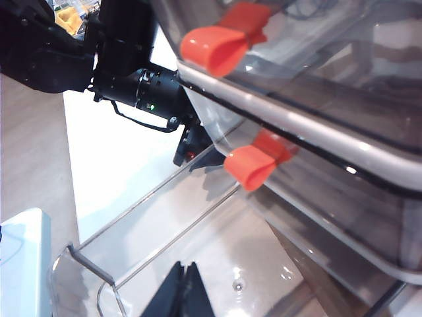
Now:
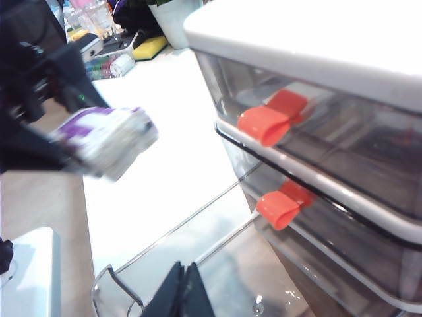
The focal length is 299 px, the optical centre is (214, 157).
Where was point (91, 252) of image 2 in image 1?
[78, 232]
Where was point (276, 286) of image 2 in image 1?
[263, 261]
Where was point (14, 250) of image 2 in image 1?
[3, 233]
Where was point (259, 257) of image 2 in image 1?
[246, 231]
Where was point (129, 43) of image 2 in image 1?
hidden
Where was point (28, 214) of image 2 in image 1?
[32, 198]
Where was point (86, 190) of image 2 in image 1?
[73, 170]
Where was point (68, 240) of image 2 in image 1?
[72, 223]
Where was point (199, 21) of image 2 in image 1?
out of view
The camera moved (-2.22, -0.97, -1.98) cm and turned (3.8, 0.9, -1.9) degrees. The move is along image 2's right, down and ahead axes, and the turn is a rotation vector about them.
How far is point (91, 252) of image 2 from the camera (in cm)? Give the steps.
Same point in image 1: (78, 232)
Lens distortion: small
With the camera's turn undone = (78, 232) rotated by (-3.8, -0.9, 1.9) degrees = (67, 249)
Disparity in x = 67 - 91 = -24 px
Pixels from centre = 67 - 214 = -147 px
Depth = (focal length · move right - pixels from centre · move ahead) / disparity = (299 · (-2.22) - (-147) · (-1.98)) / (-24) = (-663.78 - 291.06) / (-24) = -954.84 / (-24) = 39.8 cm
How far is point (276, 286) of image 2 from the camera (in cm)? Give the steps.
Same point in image 1: (263, 261)
Lens distortion: small
With the camera's turn undone = (263, 261) rotated by (-3.8, -0.9, 1.9) degrees = (256, 285)
Disparity in x = 256 - 276 = -20 px
Pixels from centre = 256 - 214 = 42 px
Depth = (focal length · move right - pixels from centre · move ahead) / disparity = (299 · (-2.22) - 42 · (-1.98)) / (-20) = (-663.78 - (-83.16)) / (-20) = -580.62 / (-20) = 29.0 cm
